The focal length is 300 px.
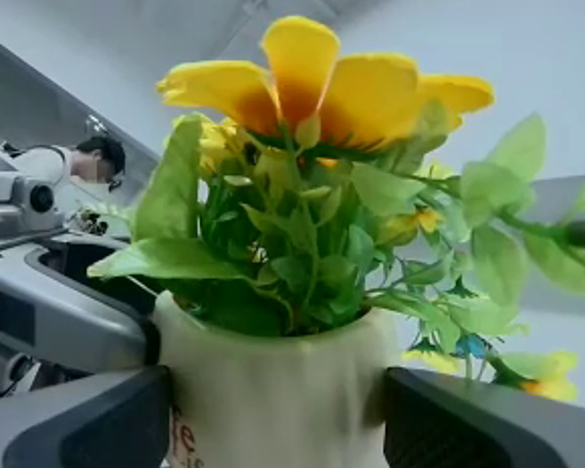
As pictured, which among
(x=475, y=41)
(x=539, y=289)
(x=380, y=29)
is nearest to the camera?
(x=539, y=289)

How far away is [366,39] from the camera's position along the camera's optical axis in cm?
122.3

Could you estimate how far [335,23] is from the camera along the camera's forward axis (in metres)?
1.790

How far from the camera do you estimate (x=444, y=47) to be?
2.455ft

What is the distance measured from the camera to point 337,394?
7.8cm

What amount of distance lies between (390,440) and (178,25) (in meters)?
3.499

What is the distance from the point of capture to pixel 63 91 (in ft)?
7.346

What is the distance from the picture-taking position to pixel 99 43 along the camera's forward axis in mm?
2350

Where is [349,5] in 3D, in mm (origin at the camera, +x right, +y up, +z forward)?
(406, 1543, 1747)

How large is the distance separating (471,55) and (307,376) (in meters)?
0.875

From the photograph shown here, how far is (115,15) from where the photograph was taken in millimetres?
2405

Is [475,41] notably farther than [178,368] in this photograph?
Yes

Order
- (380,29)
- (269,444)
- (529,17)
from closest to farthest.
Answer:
(269,444)
(529,17)
(380,29)

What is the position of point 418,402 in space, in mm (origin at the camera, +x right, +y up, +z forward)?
(33, -44, 71)

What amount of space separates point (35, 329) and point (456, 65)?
2.989 ft

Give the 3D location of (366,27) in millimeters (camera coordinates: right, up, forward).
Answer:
(377, 1022, 1316)

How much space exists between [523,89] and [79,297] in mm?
724

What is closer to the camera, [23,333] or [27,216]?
[23,333]

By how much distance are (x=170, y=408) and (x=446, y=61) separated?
93.5 cm

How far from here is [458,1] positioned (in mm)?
809

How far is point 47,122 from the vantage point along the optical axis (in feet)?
10.895

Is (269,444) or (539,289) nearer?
(269,444)

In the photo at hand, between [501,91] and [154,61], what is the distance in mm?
3207
